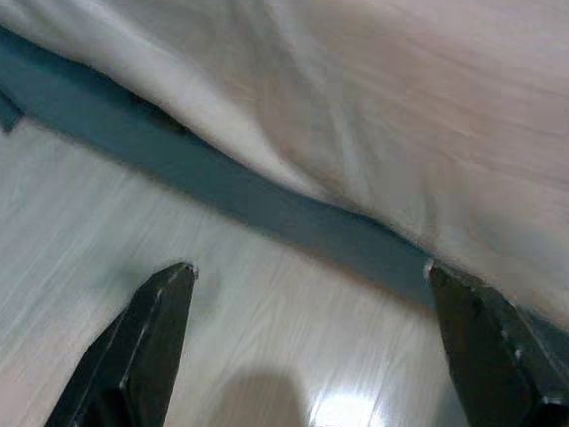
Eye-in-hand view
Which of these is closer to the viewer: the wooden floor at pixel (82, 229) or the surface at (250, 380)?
surface at (250, 380)
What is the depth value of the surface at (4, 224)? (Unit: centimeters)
61.4
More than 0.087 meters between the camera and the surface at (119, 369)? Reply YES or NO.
NO.
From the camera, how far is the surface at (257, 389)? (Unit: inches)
20.7
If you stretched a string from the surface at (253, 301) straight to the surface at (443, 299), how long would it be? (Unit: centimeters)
49.6
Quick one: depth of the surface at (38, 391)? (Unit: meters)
0.528
